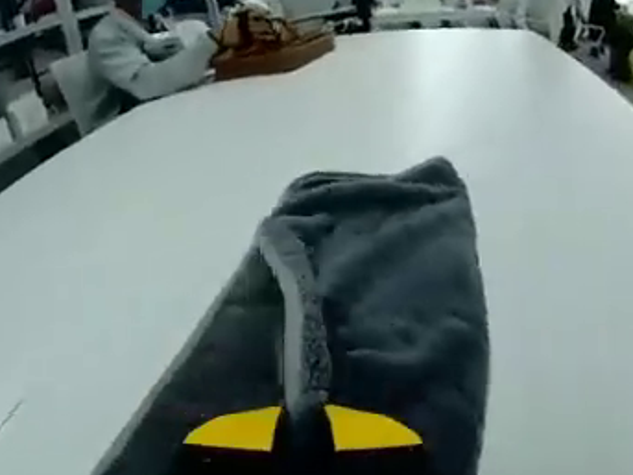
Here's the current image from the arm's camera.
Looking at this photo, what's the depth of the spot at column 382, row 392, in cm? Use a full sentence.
The range from the camera to the spot at column 382, row 392 is 16.8 cm.

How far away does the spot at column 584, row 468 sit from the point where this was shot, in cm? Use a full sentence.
Looking through the camera, the spot at column 584, row 468 is about 12.6 cm away.

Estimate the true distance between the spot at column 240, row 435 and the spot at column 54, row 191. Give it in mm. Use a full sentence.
The real-world distance between the spot at column 240, row 435 and the spot at column 54, row 191 is approximately 644 mm.

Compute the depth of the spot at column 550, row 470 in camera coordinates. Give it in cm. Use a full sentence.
The z-distance from the camera to the spot at column 550, row 470 is 13.2 cm.

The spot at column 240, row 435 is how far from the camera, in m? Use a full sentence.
The spot at column 240, row 435 is at a depth of 0.093 m.

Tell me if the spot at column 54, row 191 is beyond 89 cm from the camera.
no

